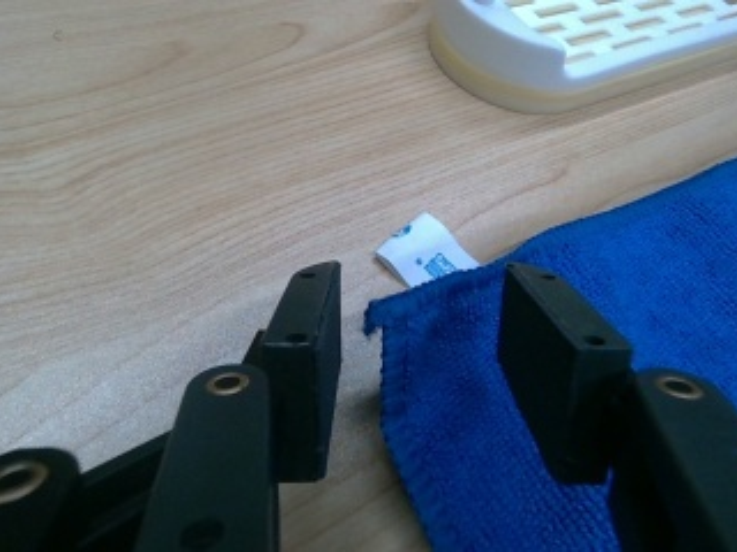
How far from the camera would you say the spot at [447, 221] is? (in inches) The spot at [447, 221] sits about 5.6 inches away.
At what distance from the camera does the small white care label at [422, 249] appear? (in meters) About 0.134 meters.
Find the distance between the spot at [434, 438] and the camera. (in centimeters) It's 10.4 centimeters away.
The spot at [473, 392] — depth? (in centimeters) 10.5 centimeters, roughly.
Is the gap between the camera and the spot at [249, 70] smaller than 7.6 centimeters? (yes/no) No
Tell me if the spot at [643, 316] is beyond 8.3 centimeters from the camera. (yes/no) Yes
